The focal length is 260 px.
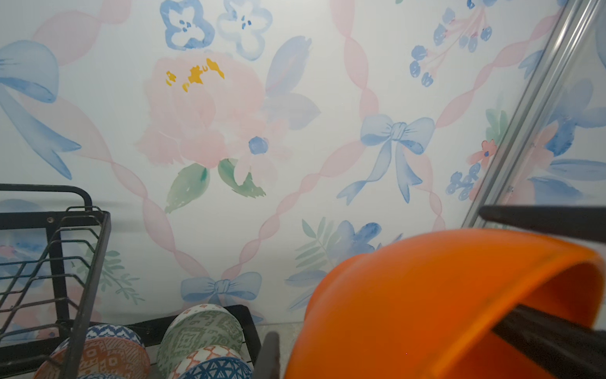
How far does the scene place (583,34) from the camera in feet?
1.47

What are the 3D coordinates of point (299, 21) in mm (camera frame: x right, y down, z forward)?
(-6, -215, 365)

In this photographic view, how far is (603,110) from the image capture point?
16.70 inches

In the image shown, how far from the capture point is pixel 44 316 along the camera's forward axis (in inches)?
15.58

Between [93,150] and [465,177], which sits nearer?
[93,150]

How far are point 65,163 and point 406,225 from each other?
58.2cm

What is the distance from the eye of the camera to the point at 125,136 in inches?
13.76

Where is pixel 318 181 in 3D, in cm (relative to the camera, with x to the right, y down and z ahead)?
(2.6, -1.2, 45.9)

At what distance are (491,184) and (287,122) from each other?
0.44 m

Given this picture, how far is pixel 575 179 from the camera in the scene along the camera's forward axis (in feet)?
1.46

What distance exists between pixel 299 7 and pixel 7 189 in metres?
0.38

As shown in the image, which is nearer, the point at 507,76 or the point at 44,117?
the point at 44,117

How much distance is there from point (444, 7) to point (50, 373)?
26.80 inches

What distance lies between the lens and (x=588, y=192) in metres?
0.43

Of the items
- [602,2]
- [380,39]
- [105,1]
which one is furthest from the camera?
[602,2]

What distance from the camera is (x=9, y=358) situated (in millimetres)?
309

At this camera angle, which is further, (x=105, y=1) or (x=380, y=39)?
(x=380, y=39)

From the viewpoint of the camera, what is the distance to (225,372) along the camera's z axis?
36.3 centimetres

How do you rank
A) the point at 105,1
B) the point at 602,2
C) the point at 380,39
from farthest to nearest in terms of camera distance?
the point at 602,2
the point at 380,39
the point at 105,1

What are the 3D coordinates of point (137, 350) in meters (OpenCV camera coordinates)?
(-0.209, 0.190, 0.317)

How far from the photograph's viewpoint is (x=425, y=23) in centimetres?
41.2

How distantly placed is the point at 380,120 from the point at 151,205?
0.39 m

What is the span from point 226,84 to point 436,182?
0.43 meters
